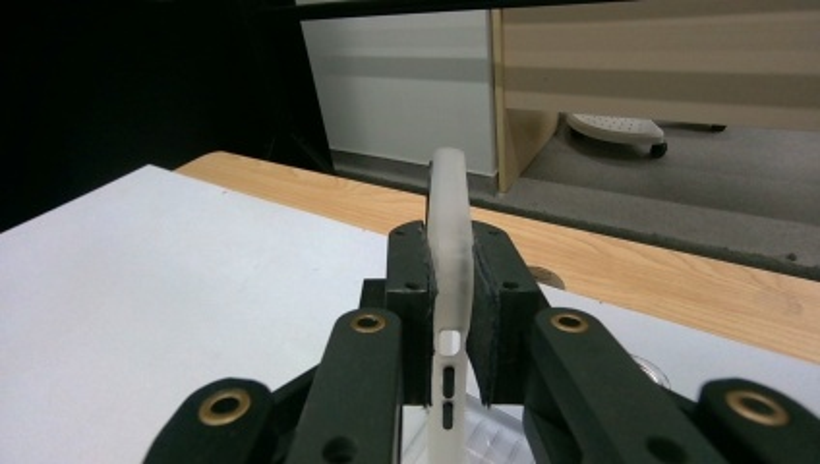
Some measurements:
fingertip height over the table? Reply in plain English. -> The drop is 13.5 centimeters.
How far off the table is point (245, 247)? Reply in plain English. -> Its height is 0.0 centimeters.
